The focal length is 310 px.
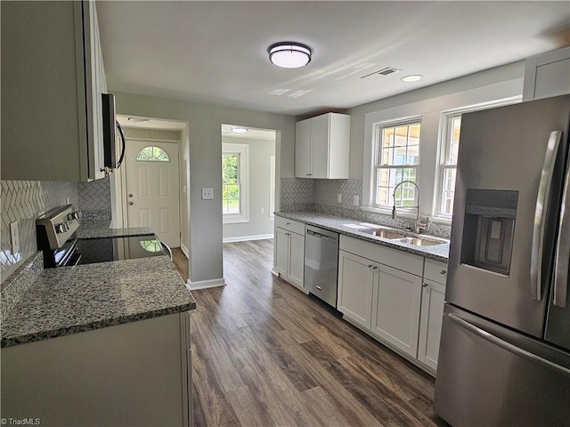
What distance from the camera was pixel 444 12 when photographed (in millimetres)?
1559

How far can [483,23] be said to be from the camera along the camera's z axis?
1660mm

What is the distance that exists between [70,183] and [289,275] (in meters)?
2.53

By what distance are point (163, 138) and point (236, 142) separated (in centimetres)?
138

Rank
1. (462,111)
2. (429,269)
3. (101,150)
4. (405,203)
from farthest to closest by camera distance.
1. (405,203)
2. (462,111)
3. (429,269)
4. (101,150)

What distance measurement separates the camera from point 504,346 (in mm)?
1472

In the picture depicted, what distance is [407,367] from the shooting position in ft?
7.55

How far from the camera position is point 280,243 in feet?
13.8

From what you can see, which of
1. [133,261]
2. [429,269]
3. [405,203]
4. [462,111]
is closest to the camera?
[133,261]

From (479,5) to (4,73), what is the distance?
1938mm

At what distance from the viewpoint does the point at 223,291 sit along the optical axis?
12.4ft

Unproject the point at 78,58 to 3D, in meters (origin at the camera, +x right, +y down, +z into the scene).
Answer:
(-0.67, -0.50, 1.02)

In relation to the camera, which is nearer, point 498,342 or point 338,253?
point 498,342

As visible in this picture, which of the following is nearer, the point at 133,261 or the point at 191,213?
the point at 133,261

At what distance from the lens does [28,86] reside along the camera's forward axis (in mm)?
974

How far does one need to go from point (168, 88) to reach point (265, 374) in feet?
8.71

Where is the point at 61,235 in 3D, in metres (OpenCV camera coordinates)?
(-1.21, 0.12, 1.69)

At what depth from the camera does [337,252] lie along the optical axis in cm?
305

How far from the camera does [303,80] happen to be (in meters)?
2.68

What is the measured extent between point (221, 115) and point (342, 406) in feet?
10.4

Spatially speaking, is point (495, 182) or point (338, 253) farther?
point (338, 253)

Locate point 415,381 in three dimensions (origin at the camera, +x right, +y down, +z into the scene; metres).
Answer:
(0.90, 1.16, 2.16)

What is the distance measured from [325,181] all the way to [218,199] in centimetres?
147
